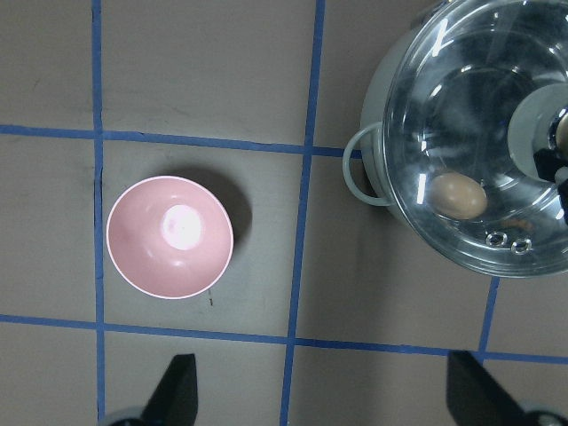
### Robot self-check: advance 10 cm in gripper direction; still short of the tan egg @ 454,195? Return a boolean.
true

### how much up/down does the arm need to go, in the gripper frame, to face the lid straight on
up 13.8 cm

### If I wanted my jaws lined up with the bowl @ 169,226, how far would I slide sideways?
left 15.0 cm

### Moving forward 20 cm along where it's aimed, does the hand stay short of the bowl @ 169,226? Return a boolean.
true

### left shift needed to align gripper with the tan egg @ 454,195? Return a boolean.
false

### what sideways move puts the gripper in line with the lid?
right 17.3 cm

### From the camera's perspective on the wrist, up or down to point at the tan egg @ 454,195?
up

